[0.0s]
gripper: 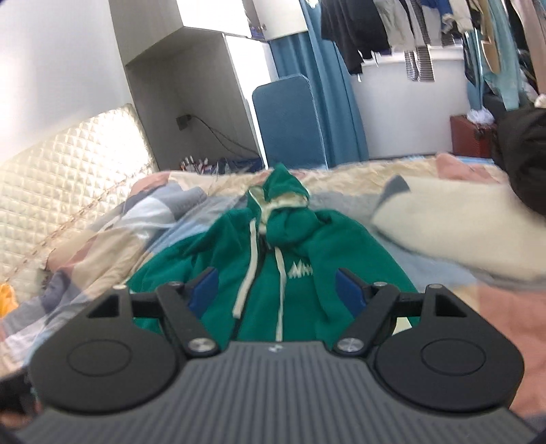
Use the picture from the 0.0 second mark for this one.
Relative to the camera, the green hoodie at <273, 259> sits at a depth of 468 mm.
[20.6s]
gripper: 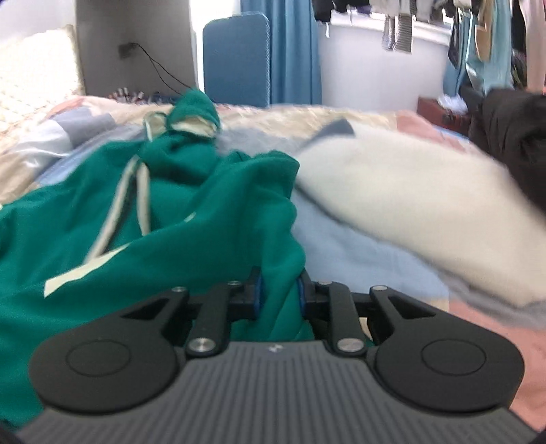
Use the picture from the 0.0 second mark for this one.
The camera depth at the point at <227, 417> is 35 mm.
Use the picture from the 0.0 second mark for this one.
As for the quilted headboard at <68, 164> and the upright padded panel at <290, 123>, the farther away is the upright padded panel.
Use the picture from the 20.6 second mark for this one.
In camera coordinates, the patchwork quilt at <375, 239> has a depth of 241 mm.
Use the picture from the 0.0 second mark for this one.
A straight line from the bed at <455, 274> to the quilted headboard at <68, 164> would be 1268 mm long.
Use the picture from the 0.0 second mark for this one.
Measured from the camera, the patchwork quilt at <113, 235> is 619 mm away.
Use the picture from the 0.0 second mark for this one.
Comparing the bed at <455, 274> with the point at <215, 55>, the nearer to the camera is the bed at <455, 274>.
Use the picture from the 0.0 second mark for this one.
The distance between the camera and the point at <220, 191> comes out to 949 mm.
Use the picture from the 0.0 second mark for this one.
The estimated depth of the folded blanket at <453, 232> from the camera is 352 mm.
